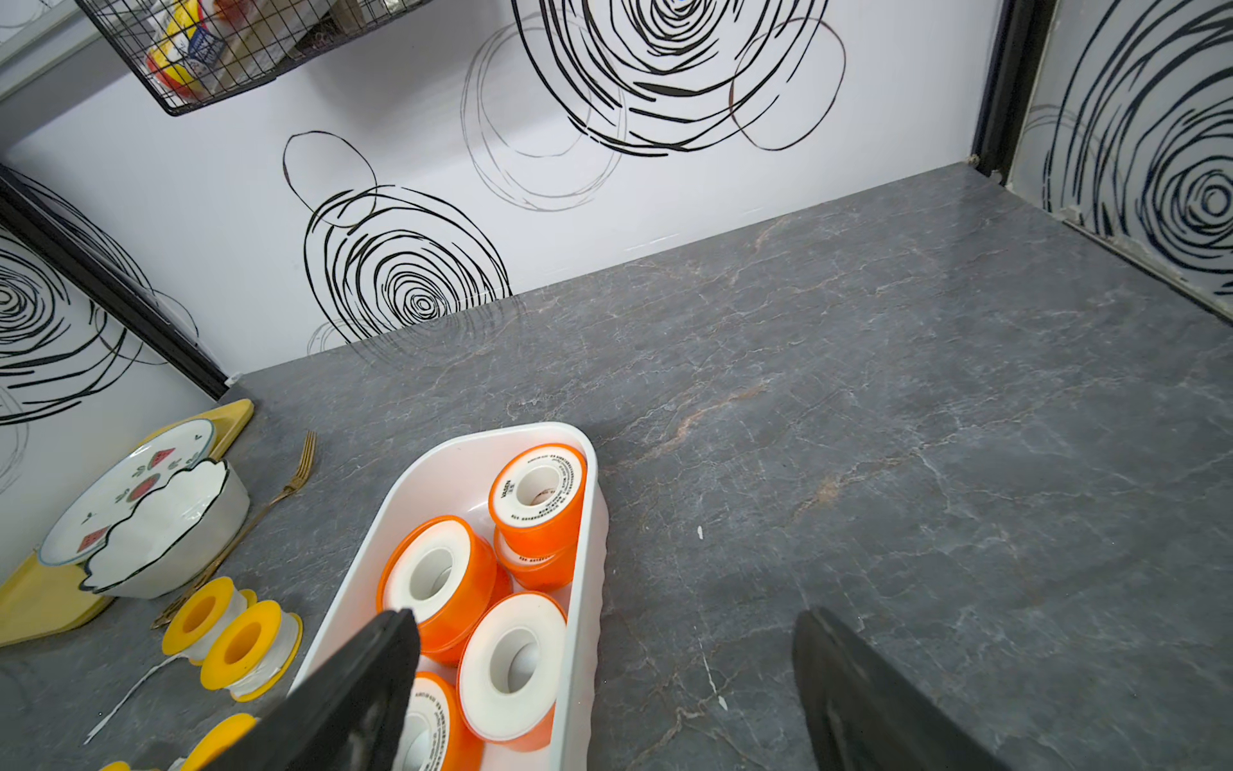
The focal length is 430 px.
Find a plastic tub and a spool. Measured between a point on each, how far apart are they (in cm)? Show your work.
Plastic tub: at (447, 480), depth: about 34.0 cm
Spool: at (541, 480), depth: about 30.1 cm
Difference in the image plane: about 8.0 cm
Depth difference = 34.0 - 30.1 = 3.9 cm
Distance = sqrt(difference in the image plane^2 + depth difference^2) = sqrt(8.0^2 + 3.9^2) = 8.9 cm
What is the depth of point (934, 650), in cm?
20.8
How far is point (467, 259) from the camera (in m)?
0.63
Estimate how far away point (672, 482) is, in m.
0.32
